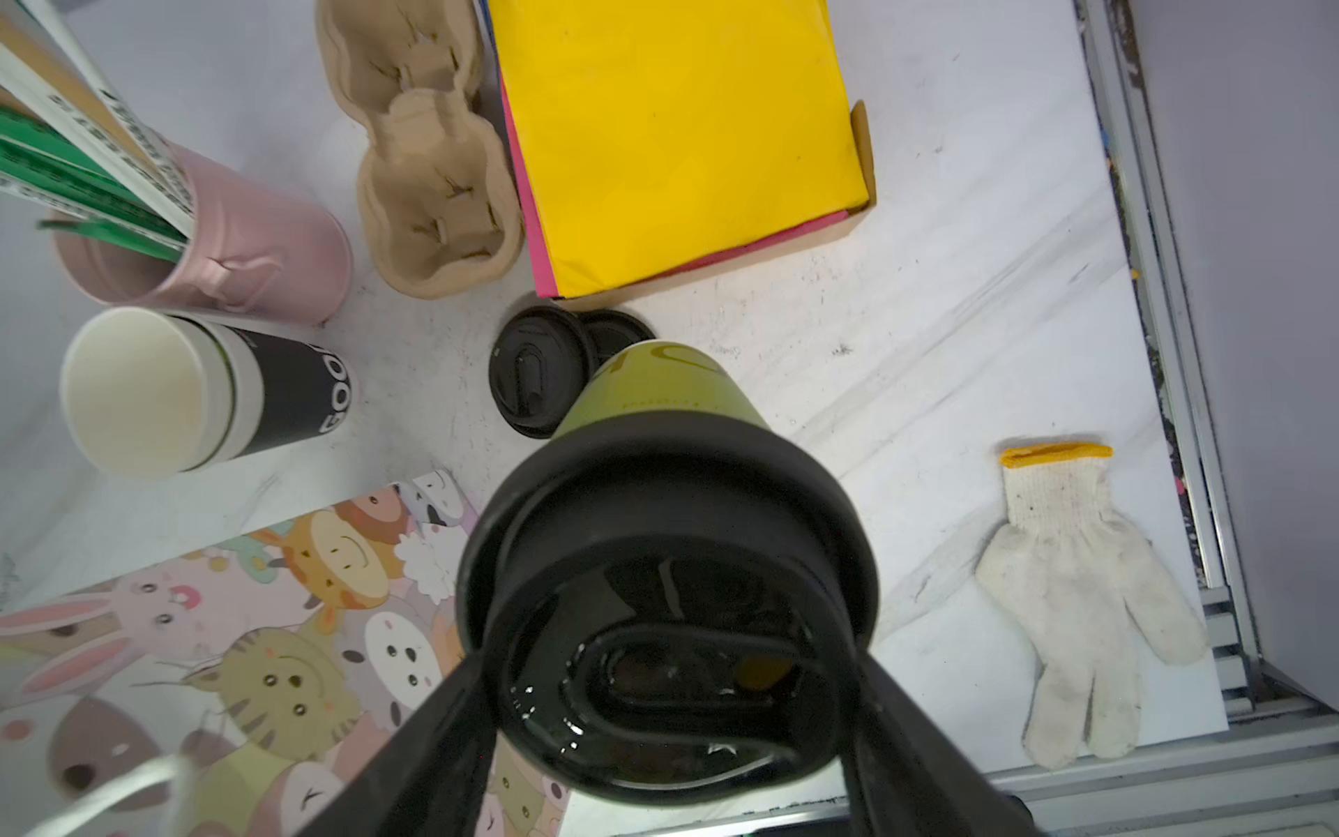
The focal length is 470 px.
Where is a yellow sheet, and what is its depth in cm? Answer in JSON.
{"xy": [681, 111], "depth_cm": 29.2}
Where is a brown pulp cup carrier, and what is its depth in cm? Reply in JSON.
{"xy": [402, 54], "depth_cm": 34.4}
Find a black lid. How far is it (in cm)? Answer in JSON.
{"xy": [541, 364], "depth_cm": 32.5}
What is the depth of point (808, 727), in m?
0.085
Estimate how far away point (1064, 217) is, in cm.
32.0
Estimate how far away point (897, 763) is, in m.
0.071
